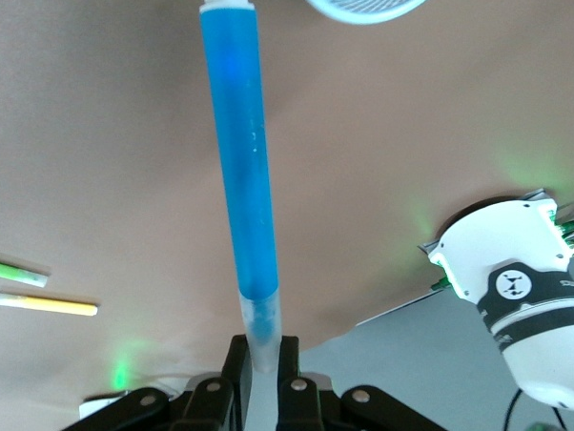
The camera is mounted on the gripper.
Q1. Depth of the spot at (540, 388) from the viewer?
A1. roughly 40.0 cm

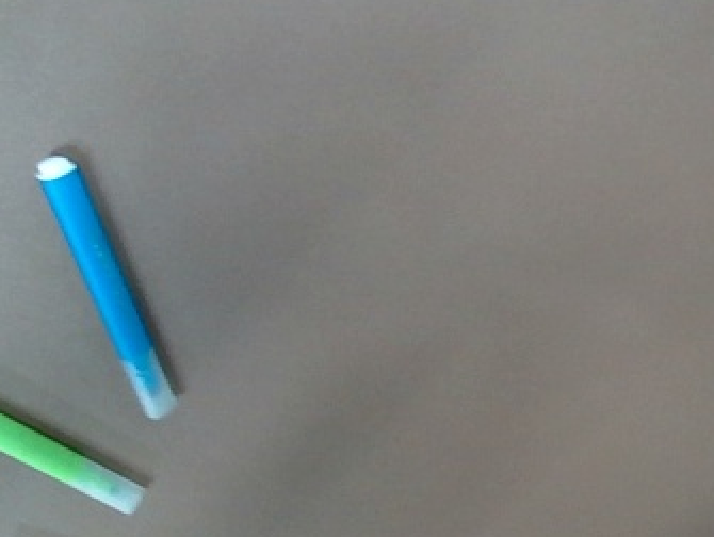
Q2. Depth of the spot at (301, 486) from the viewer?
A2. roughly 45.8 cm

